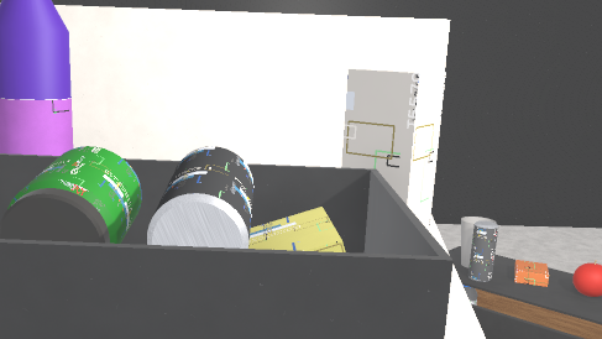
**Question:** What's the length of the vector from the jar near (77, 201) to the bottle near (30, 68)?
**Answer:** 36.6 centimeters

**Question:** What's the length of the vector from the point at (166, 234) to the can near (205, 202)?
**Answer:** 3.4 centimeters

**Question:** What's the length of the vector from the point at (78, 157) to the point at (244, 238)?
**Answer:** 15.4 centimeters

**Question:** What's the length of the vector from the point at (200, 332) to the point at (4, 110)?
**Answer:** 50.7 centimeters

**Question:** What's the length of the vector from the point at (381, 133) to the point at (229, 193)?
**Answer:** 22.6 centimeters

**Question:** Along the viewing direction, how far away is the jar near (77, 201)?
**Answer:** 40.7 centimeters

